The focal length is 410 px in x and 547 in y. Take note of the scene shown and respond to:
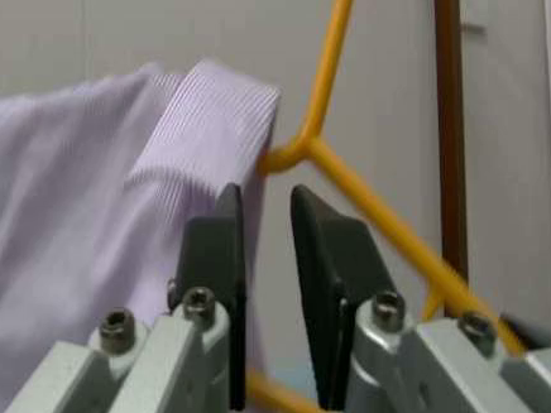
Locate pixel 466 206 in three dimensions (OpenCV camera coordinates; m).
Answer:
(0.434, 0.001, 0.986)

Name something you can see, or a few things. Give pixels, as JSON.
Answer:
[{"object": "shirt", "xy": [20, 230]}]

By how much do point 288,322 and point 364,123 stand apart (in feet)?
1.148

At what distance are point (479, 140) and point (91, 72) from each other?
2.811 ft

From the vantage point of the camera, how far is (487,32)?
1.030 meters

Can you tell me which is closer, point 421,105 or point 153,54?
point 153,54

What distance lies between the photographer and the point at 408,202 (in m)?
0.905

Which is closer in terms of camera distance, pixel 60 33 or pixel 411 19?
pixel 60 33

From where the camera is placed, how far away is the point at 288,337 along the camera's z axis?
29.00 inches

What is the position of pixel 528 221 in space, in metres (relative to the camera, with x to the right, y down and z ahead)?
(0.614, 0.029, 1.062)

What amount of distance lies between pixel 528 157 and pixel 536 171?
0.114 ft

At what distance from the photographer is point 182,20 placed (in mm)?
705

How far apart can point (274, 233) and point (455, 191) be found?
42.6 cm

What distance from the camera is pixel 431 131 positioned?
37.16 inches

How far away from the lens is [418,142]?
925 mm

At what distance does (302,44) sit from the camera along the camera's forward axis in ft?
2.653

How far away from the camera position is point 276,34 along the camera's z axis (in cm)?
78.5
